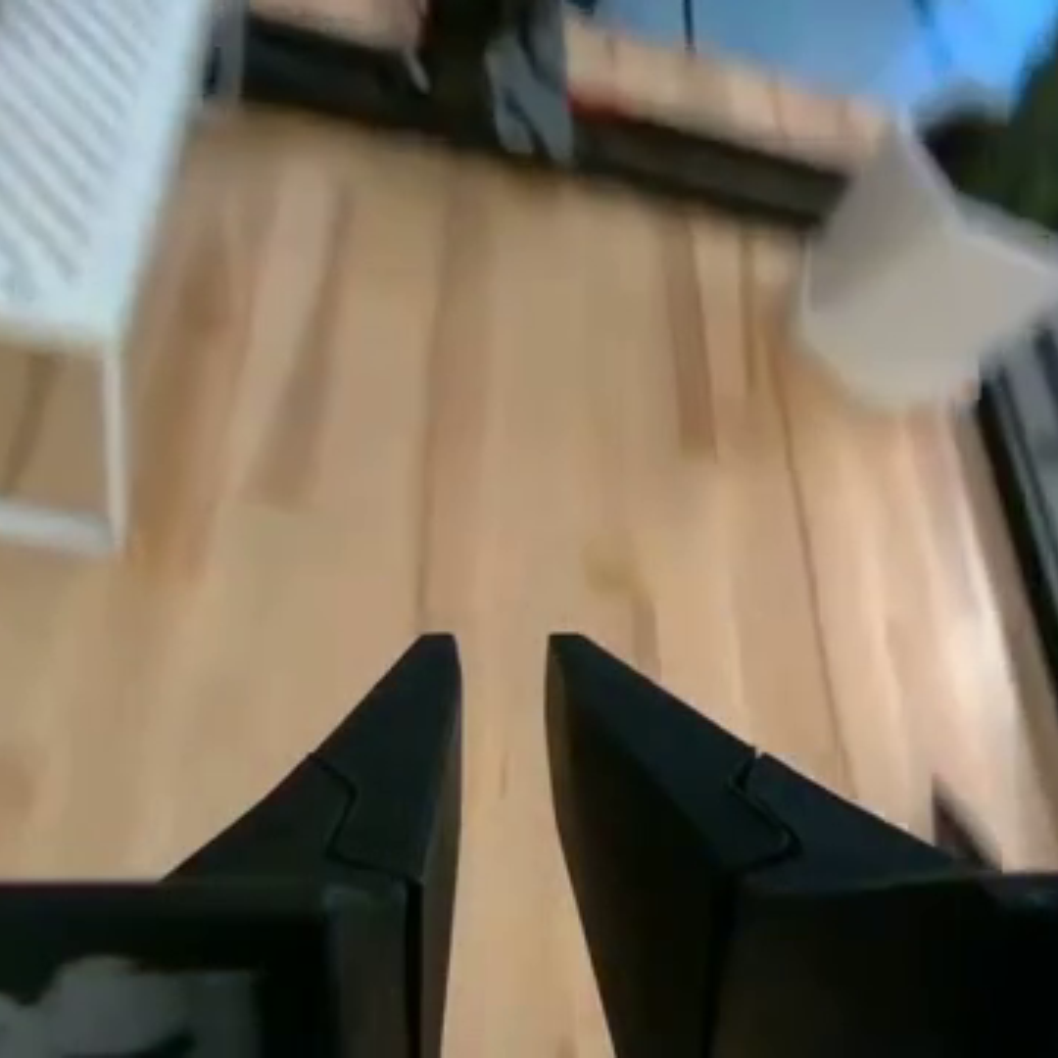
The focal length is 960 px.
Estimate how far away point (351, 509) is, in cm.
46.2
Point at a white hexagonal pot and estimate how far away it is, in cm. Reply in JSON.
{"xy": [938, 277], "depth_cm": 49.4}
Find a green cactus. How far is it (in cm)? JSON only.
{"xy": [1035, 163], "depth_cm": 47.3}
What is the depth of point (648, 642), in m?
0.464
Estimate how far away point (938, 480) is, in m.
0.566
